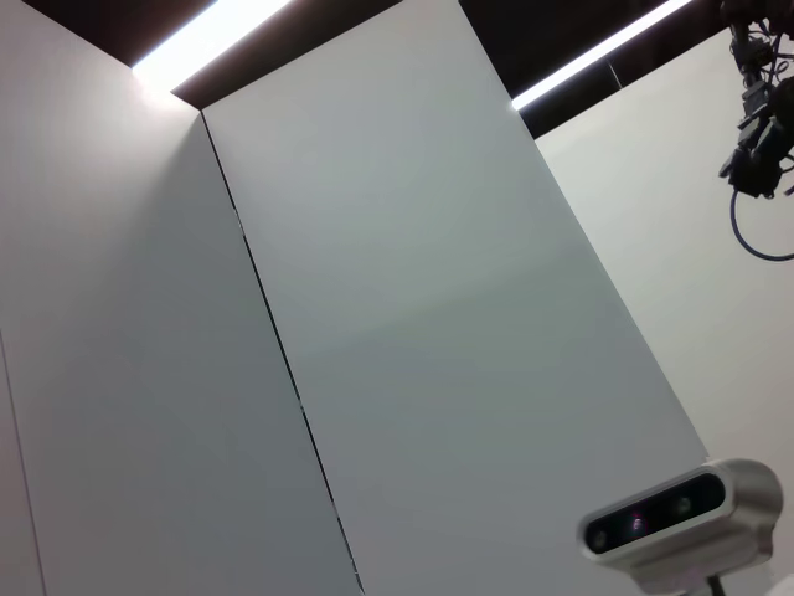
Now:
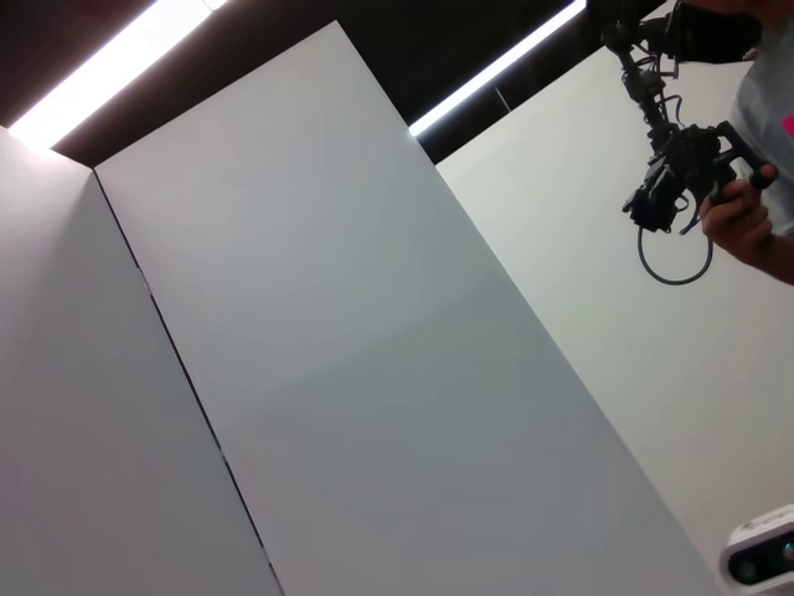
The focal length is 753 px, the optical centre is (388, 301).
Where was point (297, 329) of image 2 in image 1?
[376, 280]
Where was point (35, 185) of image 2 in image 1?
[147, 121]
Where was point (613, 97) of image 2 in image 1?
[732, 80]
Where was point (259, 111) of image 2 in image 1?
[361, 65]
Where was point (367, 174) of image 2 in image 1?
[460, 134]
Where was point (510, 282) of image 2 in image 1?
[592, 252]
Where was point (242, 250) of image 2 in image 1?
[332, 199]
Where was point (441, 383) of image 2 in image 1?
[511, 345]
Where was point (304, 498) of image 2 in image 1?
[368, 440]
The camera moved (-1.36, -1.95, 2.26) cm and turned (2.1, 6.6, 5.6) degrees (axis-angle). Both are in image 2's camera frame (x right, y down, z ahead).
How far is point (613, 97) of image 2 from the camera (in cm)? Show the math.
Same point in image 1: (732, 80)
Lens distortion: small
With the camera's turn undone = (732, 80) rotated by (-2.1, -6.6, -5.6) degrees = (609, 92)
Shift in y = 92 - 97 = -5 px, too small to triangulate
Depth ~ 306.3 cm
